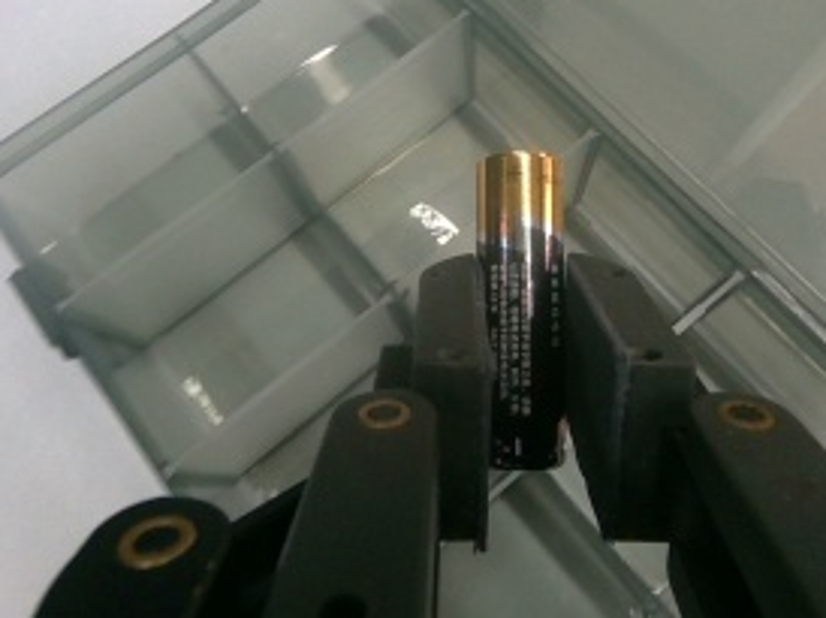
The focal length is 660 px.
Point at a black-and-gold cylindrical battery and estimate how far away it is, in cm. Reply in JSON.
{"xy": [517, 318], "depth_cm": 10.5}
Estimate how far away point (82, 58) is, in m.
0.221
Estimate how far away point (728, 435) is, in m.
0.068
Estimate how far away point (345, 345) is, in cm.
15.3
